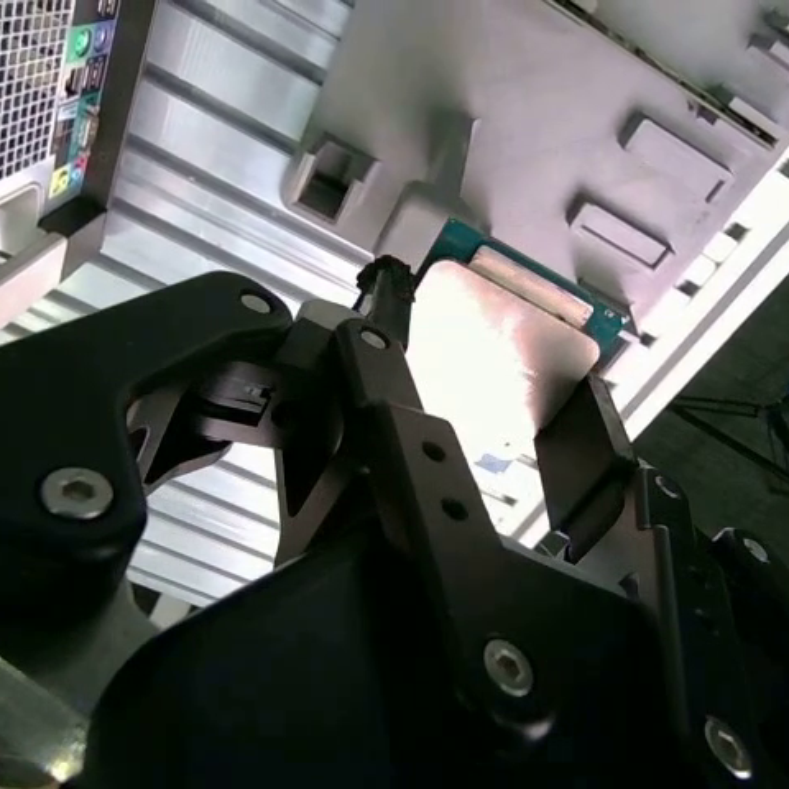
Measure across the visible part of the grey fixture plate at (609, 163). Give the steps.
Actual span ~ 24.0 cm
Opposite edges: (296, 158), (779, 158)
Span in the image = 779 - 296 = 483 px
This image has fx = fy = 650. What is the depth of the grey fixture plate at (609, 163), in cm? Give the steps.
Distance from the camera = focal length * actual span / span in the image = 650 * 24.0 / 483 = 32.3 cm
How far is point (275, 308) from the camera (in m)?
0.109
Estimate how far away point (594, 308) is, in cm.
14.4
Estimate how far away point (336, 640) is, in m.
0.067
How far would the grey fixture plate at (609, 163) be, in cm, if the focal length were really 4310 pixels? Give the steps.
Distance from the camera = focal length * actual span / span in the image = 4310 * 24.0 / 483 = 214.2 cm
